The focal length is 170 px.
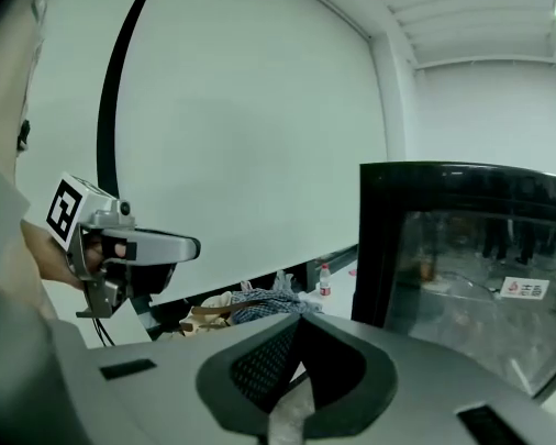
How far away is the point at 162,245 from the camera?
15.9cm

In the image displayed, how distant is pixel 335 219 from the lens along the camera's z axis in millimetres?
972

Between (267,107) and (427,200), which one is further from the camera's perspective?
(267,107)

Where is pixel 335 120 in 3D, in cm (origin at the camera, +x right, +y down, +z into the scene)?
(32.8, -62.1, 87.4)

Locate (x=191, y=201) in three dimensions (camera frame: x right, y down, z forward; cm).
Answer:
(-32.0, -7.9, 59.3)

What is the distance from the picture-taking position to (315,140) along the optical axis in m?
0.823

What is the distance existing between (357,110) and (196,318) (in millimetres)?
1477

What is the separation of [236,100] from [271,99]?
167 mm

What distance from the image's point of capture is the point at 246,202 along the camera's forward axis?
2.295 ft

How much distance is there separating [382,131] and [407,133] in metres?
0.222

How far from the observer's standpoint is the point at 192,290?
2.093 feet

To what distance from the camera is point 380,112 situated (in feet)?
3.640

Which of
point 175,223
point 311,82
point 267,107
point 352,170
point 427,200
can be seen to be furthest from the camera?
point 352,170

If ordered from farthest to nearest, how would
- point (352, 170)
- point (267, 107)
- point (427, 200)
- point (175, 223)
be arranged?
point (352, 170)
point (267, 107)
point (175, 223)
point (427, 200)

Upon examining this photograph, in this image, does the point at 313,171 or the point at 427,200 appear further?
the point at 313,171

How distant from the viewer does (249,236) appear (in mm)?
728

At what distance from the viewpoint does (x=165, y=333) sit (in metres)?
0.506

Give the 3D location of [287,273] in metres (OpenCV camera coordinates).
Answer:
(0.053, 0.311, 0.989)

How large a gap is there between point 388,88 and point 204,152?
1.585 m

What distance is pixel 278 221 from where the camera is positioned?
788mm

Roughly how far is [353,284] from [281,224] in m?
0.660

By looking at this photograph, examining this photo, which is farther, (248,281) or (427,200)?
(248,281)

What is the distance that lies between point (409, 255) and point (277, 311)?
0.477 metres
